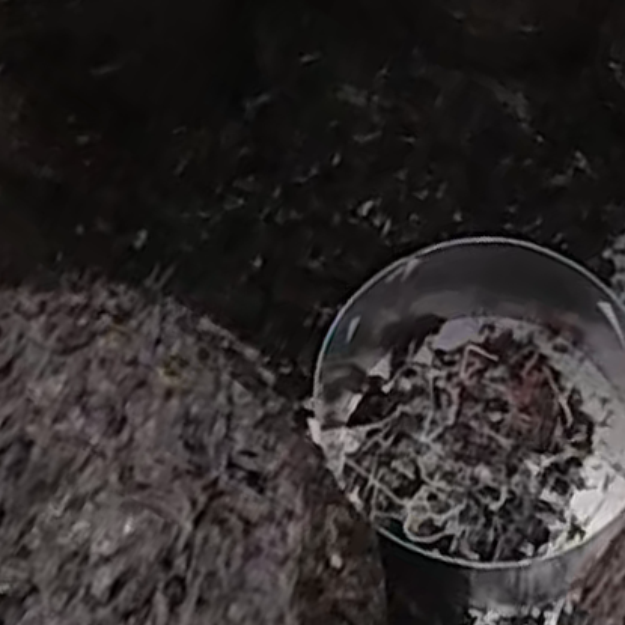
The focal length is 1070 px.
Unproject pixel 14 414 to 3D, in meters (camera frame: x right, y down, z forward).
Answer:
(-0.096, 0.032, 0.371)

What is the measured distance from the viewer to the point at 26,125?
710mm

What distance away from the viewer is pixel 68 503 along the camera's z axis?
0.355 meters

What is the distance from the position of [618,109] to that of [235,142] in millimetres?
258

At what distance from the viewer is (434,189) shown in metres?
0.695

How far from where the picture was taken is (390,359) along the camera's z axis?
670 millimetres

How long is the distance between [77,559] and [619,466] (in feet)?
1.223

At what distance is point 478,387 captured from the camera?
641mm

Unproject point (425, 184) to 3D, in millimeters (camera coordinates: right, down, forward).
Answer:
(74, -84, 696)

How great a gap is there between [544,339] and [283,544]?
1.205 feet

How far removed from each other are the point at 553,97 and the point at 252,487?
0.500 m

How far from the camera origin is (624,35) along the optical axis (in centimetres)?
65.5

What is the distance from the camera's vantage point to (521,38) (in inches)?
29.00

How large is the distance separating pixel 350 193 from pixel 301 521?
1.266 feet

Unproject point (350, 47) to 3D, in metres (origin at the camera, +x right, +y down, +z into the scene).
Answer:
(0.028, -0.203, 0.807)

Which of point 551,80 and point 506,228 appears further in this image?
point 551,80

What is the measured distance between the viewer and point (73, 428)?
36.6cm

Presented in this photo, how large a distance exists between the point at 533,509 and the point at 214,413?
300mm

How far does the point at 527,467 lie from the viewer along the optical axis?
0.613 meters
